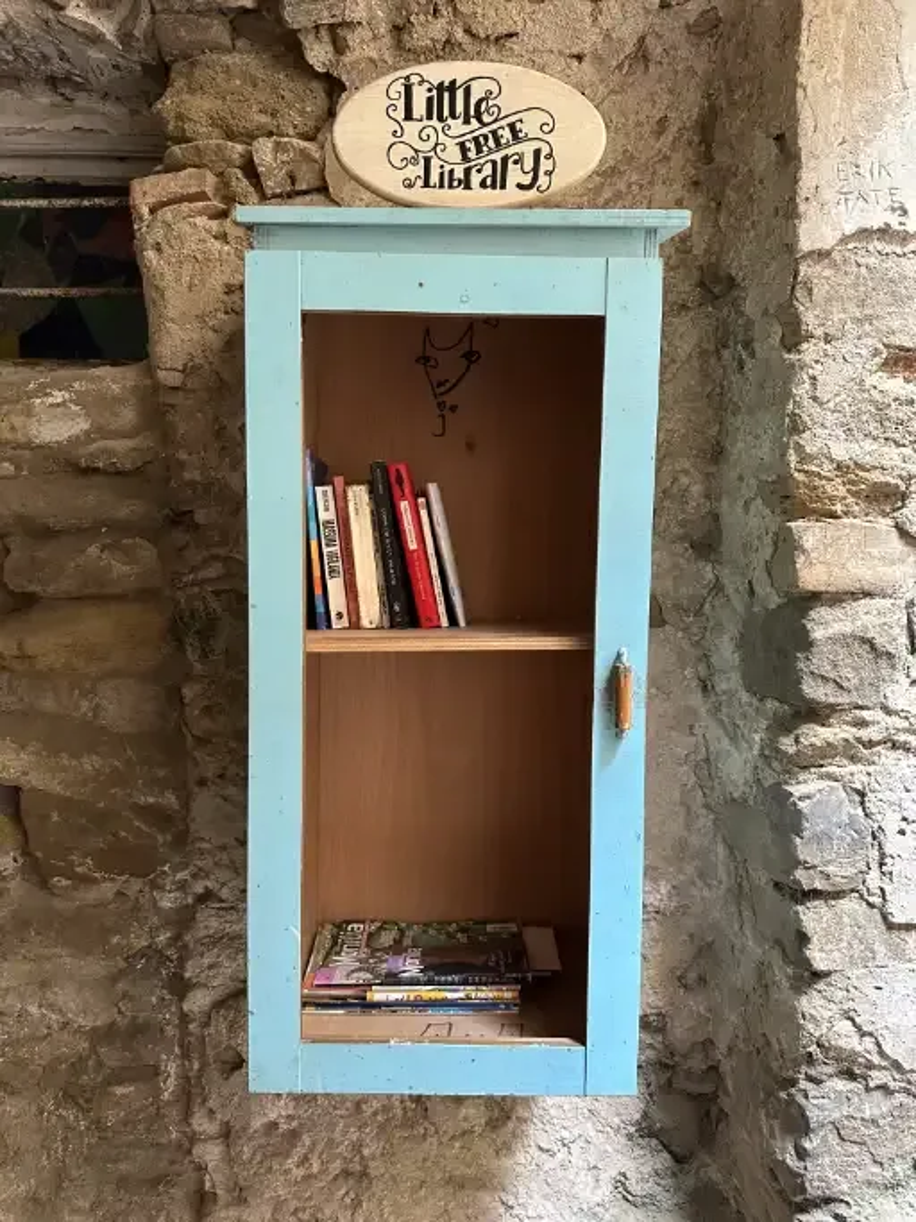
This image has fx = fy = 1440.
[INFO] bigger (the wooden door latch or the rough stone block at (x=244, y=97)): The rough stone block
